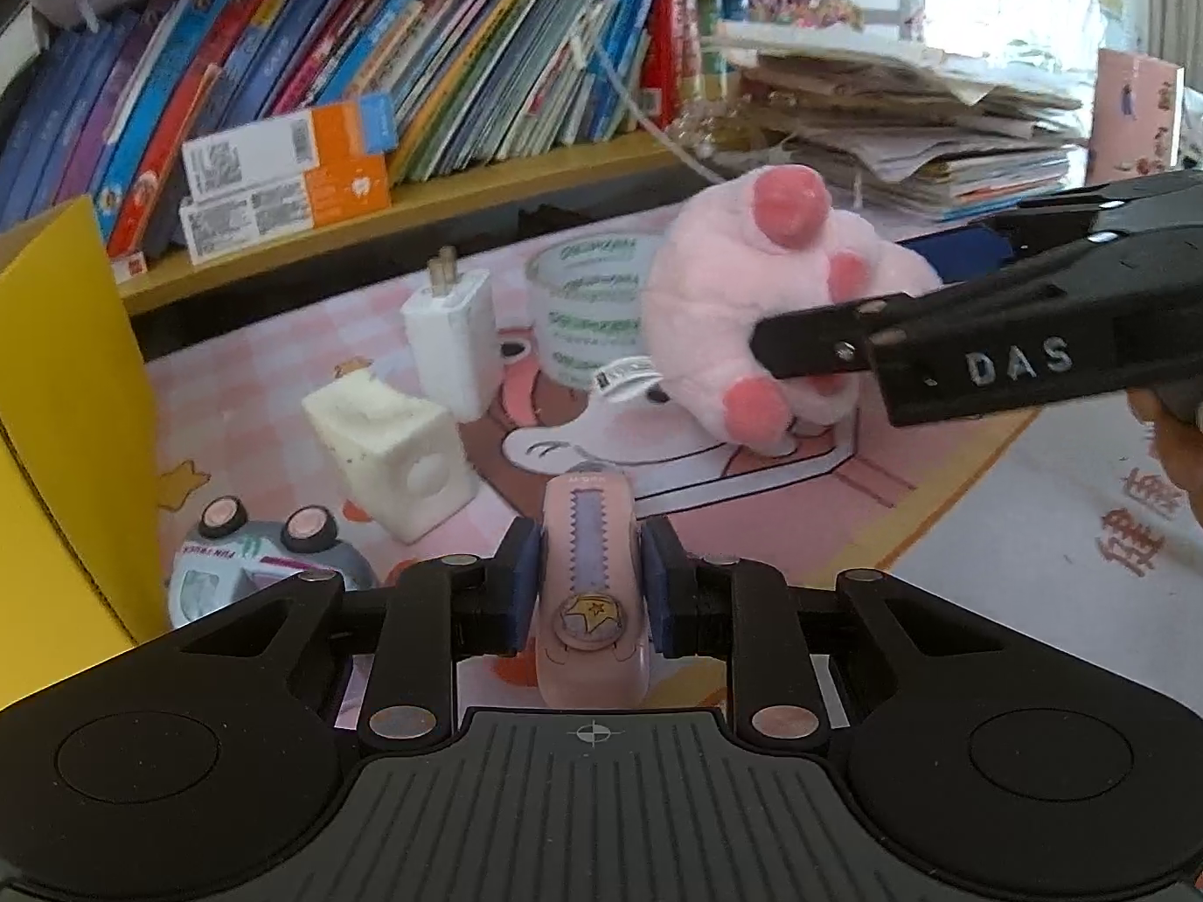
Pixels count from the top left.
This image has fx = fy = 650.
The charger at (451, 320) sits 24.4 centimetres from the camera.
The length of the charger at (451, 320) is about 7.1 centimetres.
